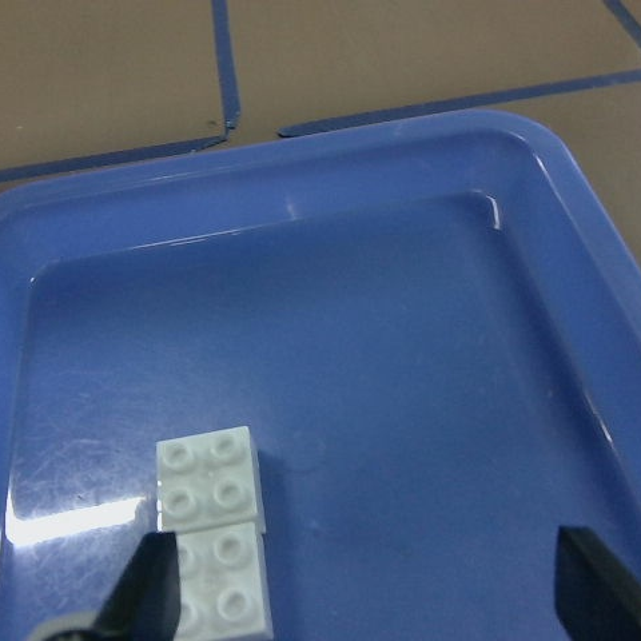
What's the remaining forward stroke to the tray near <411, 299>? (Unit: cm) 11.0 cm.
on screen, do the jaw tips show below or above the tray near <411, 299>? Below.
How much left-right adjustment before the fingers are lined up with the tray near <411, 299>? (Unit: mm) 28 mm right.
